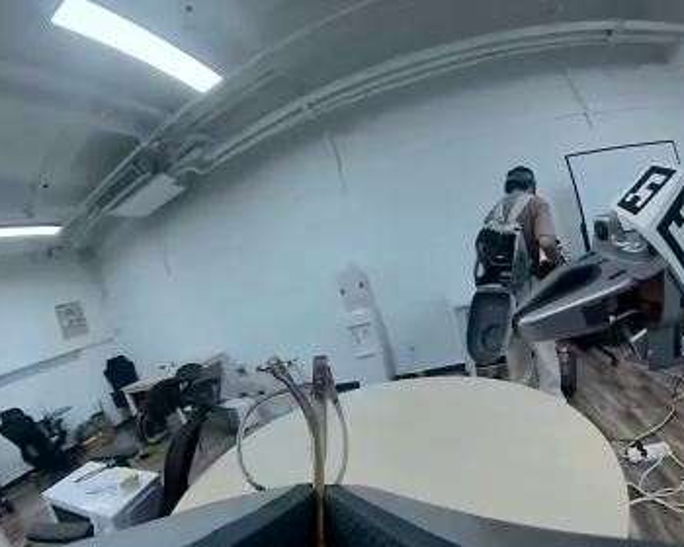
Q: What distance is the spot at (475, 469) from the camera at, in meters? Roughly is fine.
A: 0.48
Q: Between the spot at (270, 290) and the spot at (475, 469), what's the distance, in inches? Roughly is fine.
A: 117
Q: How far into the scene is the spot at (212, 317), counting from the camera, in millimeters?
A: 3468
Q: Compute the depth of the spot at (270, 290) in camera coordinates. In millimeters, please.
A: 3241
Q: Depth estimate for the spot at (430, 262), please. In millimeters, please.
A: 2842
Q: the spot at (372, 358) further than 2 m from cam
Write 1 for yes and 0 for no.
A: 1
